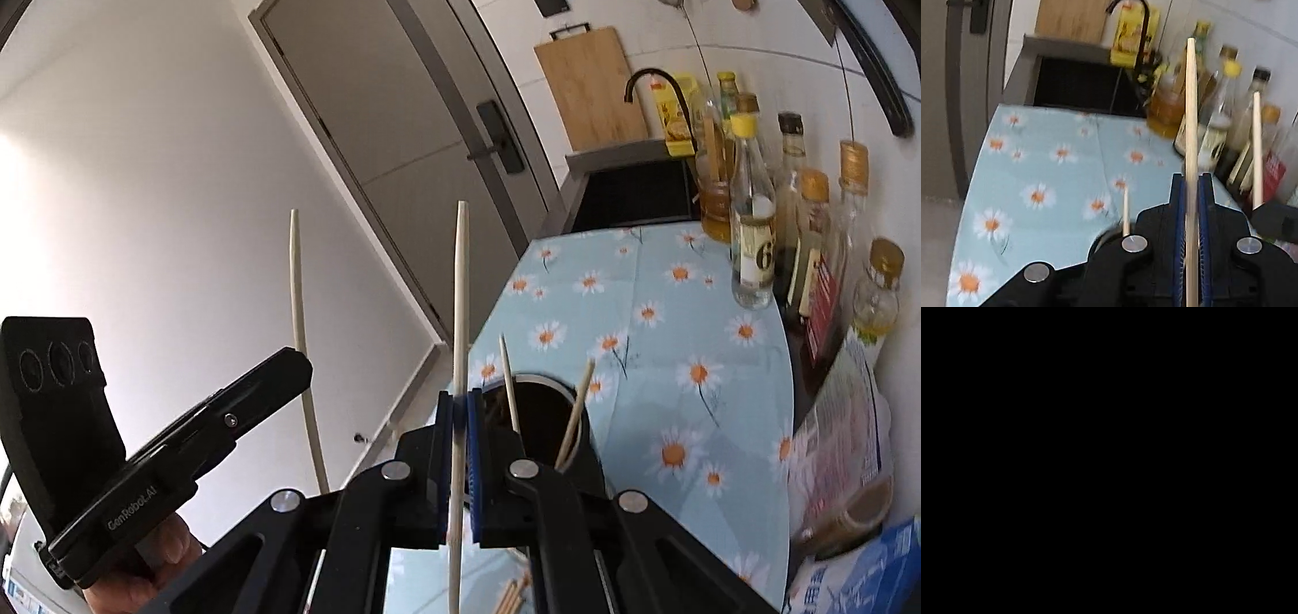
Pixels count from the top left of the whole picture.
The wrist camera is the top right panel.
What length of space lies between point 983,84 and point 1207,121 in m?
0.999

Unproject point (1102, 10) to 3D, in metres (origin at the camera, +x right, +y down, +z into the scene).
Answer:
(-0.045, -0.517, 1.074)

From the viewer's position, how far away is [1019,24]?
1090mm

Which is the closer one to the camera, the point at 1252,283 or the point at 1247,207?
the point at 1252,283

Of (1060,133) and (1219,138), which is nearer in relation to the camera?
(1219,138)

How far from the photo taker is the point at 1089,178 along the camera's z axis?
58.3 cm

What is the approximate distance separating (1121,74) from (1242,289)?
111.5cm

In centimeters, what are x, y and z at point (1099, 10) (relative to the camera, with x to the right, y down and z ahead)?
(-5.8, -51.6, 107.3)

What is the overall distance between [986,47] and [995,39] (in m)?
0.053

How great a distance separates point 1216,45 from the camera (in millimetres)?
766

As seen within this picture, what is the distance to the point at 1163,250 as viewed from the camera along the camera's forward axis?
8.5 cm

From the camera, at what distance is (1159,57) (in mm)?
1133

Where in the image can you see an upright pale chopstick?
(1190, 121)

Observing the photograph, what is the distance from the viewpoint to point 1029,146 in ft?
2.063

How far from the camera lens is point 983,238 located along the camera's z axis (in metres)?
0.421

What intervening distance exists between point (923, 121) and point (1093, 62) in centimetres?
85.5

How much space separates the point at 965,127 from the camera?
1321mm

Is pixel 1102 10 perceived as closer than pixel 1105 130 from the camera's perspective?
No
